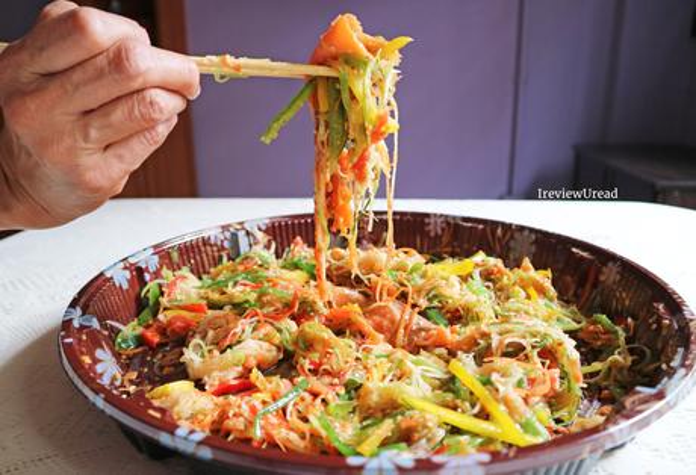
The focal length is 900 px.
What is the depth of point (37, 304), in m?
0.544
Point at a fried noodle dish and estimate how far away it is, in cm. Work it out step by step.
Location: (374, 315)
Edges: (165, 274), (624, 388)
Size in the image = √((624 - 165)² + (388 - 274)²) = 473 px
Real size ≈ 25.0 cm
Depth = focal length × real size / size in the image = 900 × 25.0 / 473 = 47.6 cm
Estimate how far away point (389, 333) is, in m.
0.484
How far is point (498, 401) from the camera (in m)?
0.403
